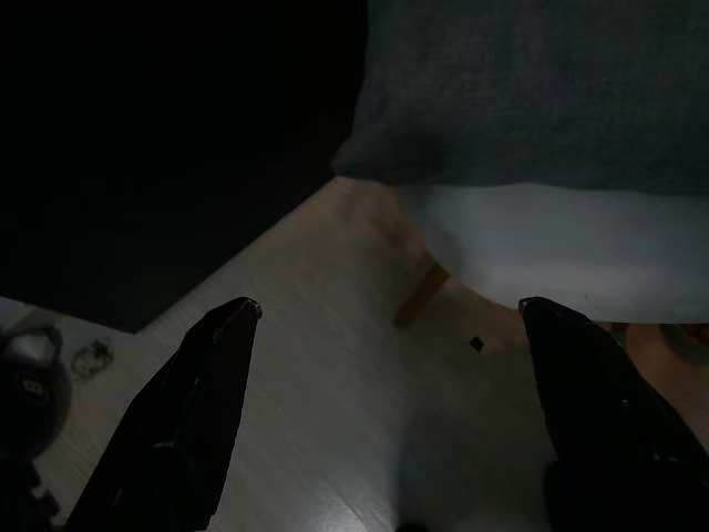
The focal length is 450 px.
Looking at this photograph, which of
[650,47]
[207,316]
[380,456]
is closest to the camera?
[207,316]

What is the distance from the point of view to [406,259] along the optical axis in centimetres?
78.6

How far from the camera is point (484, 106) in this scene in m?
0.240

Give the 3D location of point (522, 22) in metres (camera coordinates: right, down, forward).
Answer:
(0.085, -0.126, 0.233)

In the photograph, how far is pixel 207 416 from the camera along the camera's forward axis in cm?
7.8

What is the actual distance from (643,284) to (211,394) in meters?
0.337

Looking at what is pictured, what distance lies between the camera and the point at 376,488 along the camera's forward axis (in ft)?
2.186

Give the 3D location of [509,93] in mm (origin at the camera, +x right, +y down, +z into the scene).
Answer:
(79, -90, 237)

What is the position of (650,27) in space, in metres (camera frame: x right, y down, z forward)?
(0.148, -0.121, 0.228)

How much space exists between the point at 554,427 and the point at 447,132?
19.2 cm

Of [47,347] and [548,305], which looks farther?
[47,347]

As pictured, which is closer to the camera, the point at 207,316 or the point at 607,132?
the point at 207,316

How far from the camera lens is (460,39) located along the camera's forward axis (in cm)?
23.8

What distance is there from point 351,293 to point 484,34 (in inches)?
22.22

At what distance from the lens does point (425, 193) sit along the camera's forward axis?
33.9 centimetres

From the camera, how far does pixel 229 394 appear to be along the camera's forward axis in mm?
92

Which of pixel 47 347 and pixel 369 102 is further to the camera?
pixel 47 347

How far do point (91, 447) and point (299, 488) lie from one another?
343 millimetres

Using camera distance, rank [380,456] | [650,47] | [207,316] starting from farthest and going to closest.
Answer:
1. [380,456]
2. [650,47]
3. [207,316]

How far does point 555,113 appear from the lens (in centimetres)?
23.8

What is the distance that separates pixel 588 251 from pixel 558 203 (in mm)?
41

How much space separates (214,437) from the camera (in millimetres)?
81

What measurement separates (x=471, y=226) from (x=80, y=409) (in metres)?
0.717
